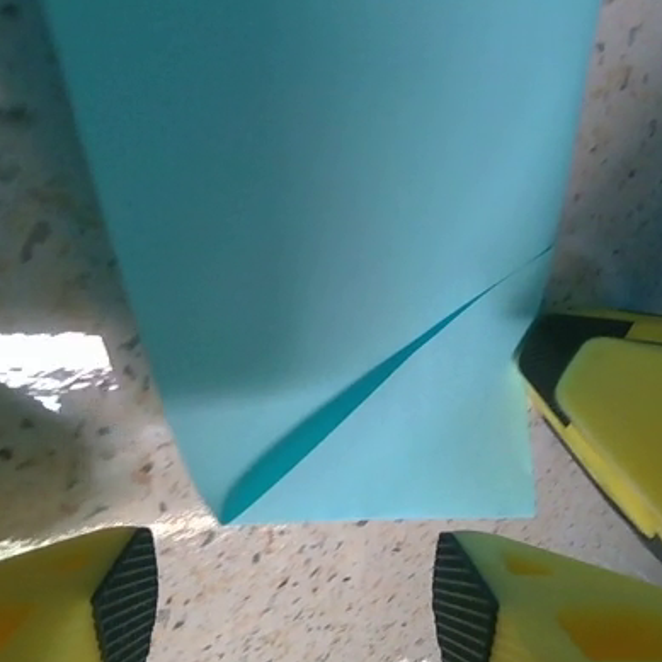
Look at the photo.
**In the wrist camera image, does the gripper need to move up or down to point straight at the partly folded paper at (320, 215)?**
up

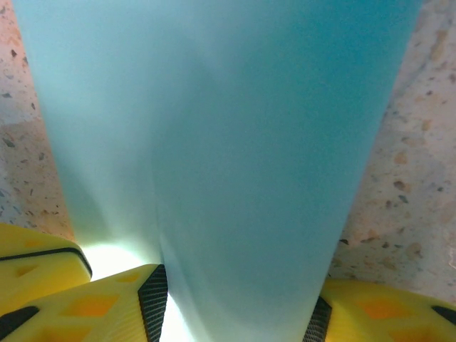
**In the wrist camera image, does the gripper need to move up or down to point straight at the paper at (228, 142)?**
up

